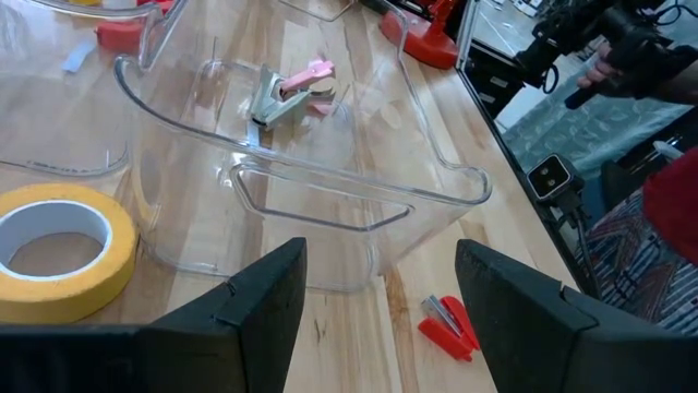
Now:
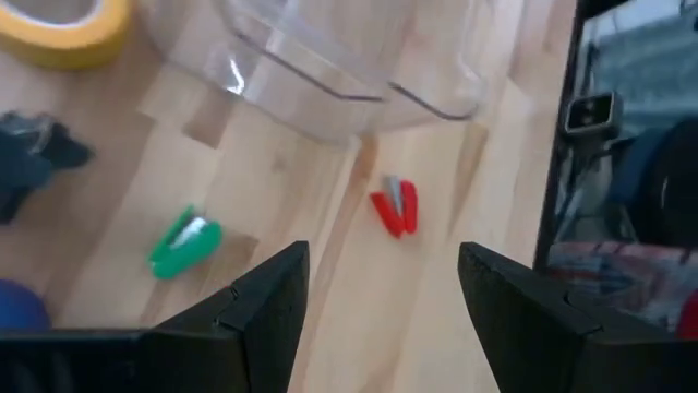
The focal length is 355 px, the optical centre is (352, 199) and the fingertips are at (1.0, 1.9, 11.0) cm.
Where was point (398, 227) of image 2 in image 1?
[464, 348]
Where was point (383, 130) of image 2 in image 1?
[398, 258]
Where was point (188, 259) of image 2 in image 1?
out of view
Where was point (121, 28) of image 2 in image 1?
[133, 252]
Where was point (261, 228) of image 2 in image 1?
out of view
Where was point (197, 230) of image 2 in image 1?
out of view
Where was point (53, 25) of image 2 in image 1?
[72, 271]
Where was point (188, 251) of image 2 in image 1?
out of view
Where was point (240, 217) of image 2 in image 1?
out of view
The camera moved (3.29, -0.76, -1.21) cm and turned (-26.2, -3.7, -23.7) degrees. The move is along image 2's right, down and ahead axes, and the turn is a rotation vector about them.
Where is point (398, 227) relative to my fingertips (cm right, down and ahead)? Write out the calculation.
Same point in image 1: (464, 348)
Lens distortion: small
Without the rotation = (464, 348) rotated by (26.2, 3.7, 23.7) degrees = (444, 216)
Parallax in x = 444 - 398 = 46 px
Pixels from centre = 444 - 352 = 92 px
Depth = (focal length * move right - pixels from centre * move ahead) / parallax = (355 * 3.29 - 92 * (-1.21)) / 46 = (1167.95 - (-111.32)) / 46 = 1279.27 / 46 = 27.8 cm
Right of the camera = (x - centre x) * depth / focal length = (398 - 352) * 27.8 / 355 = 3.6 cm
Down from the camera = (y - centre y) * depth / focal length = (227 - 199) * 27.8 / 355 = 2.2 cm
Offset = (right, down, depth) - fingertips = (3.6, 2.2, 27.8) - (1.0, 1.9, 11.0) = (2.6, 0.3, 16.8) cm
Would the fingertips close on that exact spot? no
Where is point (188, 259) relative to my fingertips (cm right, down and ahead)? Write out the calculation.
Same point in image 1: out of view, so can't triangulate
Depth by eye ~ 19.2 cm
Right of the camera = (x - centre x) * depth / focal length = (188 - 352) * 19.2 / 355 = -8.9 cm
Down from the camera = (y - centre y) * depth / focal length = (259 - 199) * 19.2 / 355 = 3.2 cm
Offset = (right, down, depth) - fingertips = (-8.9, 3.2, 19.2) - (1.0, 1.9, 11.0) = (-9.9, 1.3, 8.2) cm
Would the fingertips close on that exact spot? no
